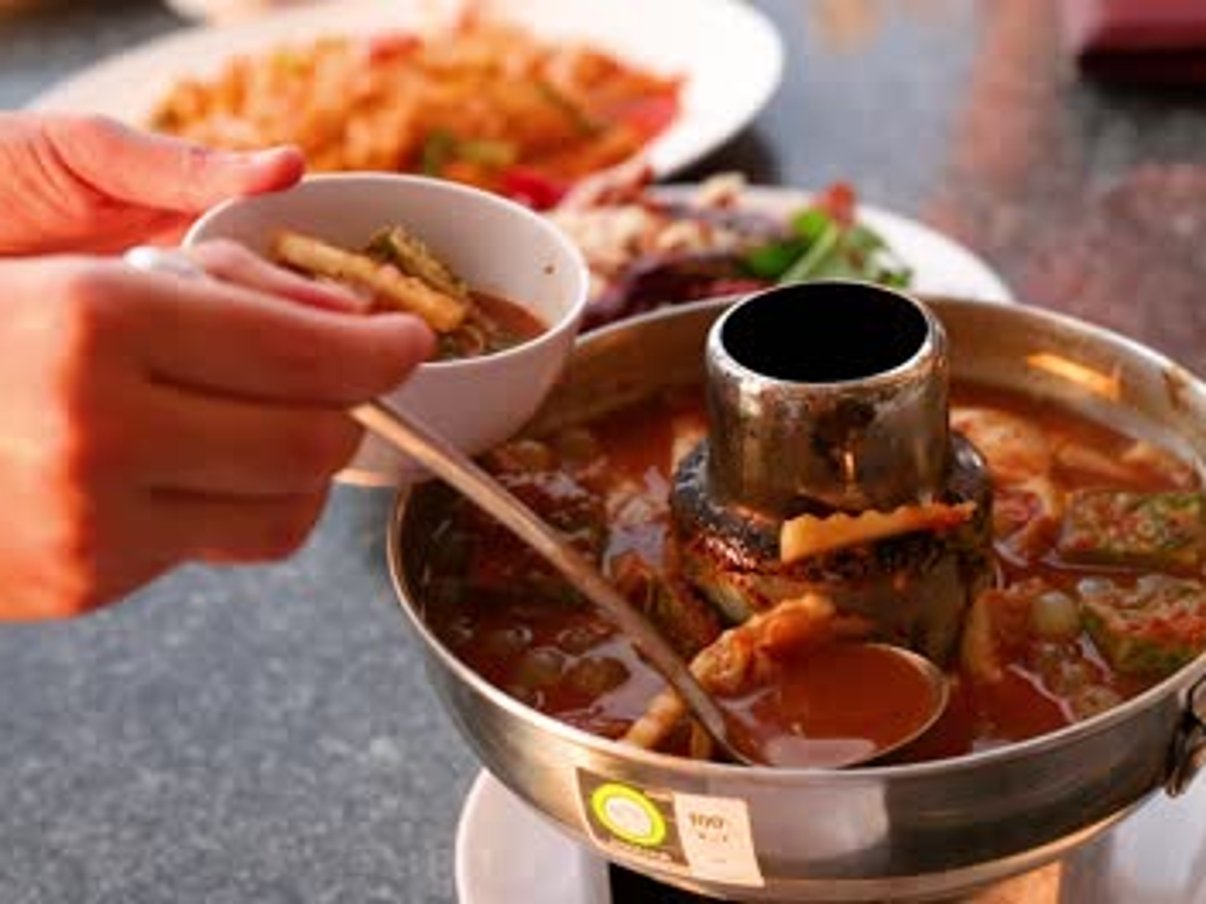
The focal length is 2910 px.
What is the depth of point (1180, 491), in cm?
75.5
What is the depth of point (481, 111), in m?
1.169
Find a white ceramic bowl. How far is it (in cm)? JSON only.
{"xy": [474, 255], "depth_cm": 75.6}
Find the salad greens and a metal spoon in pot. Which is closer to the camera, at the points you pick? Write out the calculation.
Salad greens: pixel (827, 255), depth ≈ 101.6 cm
Metal spoon in pot: pixel (625, 611), depth ≈ 67.0 cm
Comparison: 67.0 < 101.6
Closer to the camera: metal spoon in pot
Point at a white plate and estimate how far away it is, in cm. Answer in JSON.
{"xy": [899, 237], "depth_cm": 106.4}
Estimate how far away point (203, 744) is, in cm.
86.1
